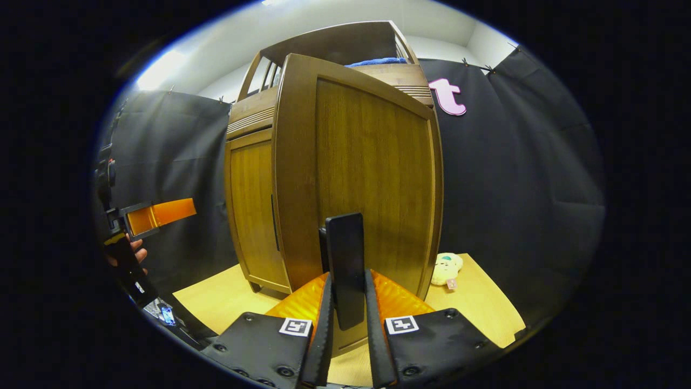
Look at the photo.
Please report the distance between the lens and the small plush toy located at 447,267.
36.8 cm
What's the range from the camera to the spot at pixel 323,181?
12.5 cm
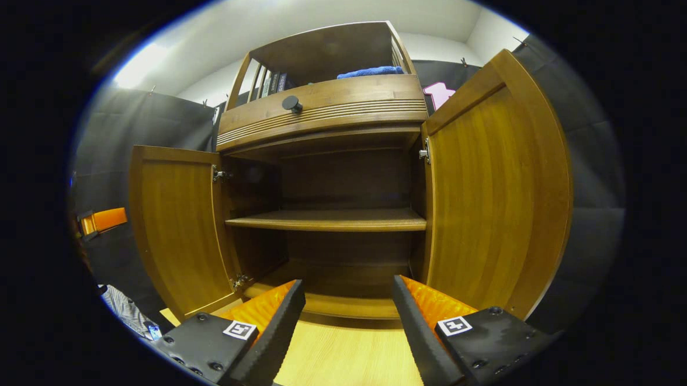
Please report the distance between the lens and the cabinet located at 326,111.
39.7 cm
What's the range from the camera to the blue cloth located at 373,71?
39.4 cm
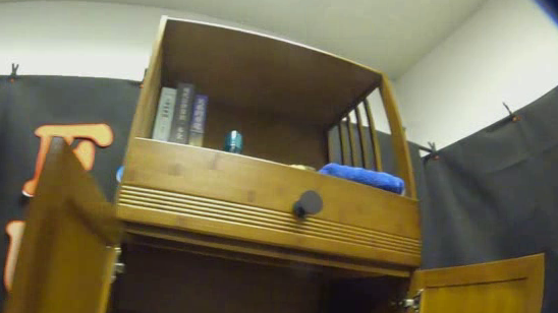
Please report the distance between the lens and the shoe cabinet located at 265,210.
49.7 cm
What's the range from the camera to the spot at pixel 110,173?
90.1 cm
